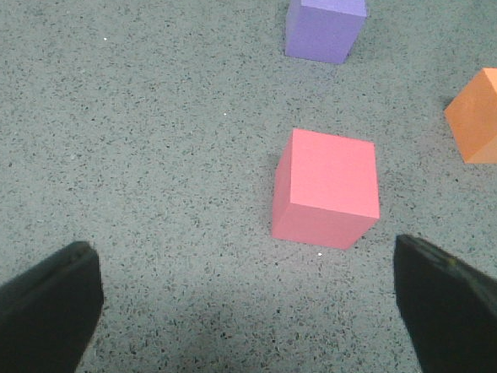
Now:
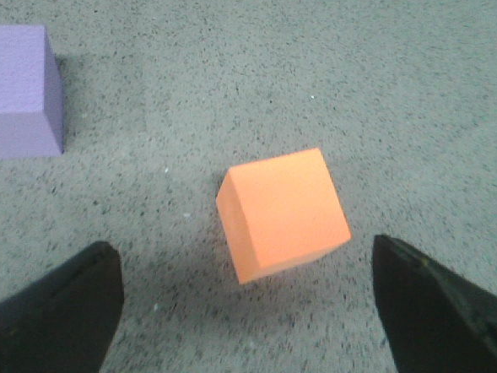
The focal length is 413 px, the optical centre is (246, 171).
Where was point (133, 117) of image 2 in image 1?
[384, 53]
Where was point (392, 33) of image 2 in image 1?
out of view
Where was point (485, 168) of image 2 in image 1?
out of view
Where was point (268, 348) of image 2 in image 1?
[488, 205]
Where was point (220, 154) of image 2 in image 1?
[444, 85]
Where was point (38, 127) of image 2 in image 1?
[354, 30]
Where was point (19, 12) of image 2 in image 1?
out of view
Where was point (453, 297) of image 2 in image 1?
on the gripper
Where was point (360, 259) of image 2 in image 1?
out of view
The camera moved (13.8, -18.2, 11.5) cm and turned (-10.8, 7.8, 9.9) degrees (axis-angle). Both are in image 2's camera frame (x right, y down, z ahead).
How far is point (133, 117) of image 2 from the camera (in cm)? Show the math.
In image 1: (384, 53)
Lens distortion: small
With the camera's turn undone = (384, 53) rotated by (10.8, -7.8, -9.9) degrees = (302, -50)
Shift in x = 302 - 133 = 169 px
Pixels from centre = 302 - 246 = 56 px
Depth = (focal length · move right - pixels from centre · move ahead) / shift = (413 · 13.8 - 56 · 11.5) / 169 = (5699.4 - 644) / 169 = 5055.4 / 169 = 29.9 cm
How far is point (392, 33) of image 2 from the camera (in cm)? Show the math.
In image 1: out of view, so can't triangulate
Estimated depth ≈ 38.5 cm
